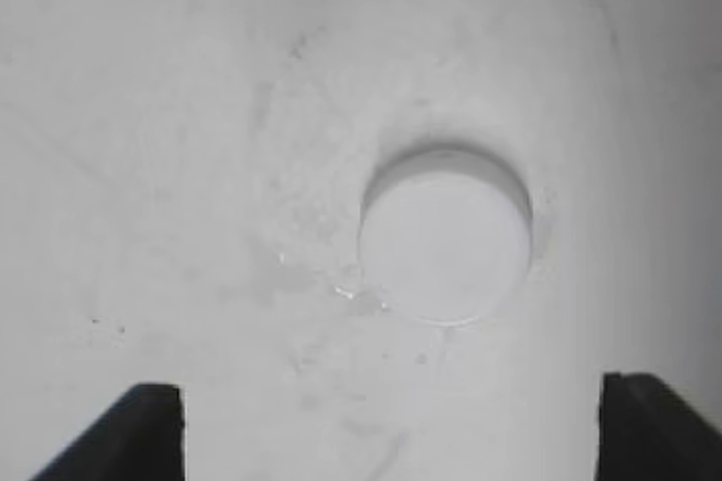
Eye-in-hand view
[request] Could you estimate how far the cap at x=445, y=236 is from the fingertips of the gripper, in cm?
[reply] 10.4 centimeters away.
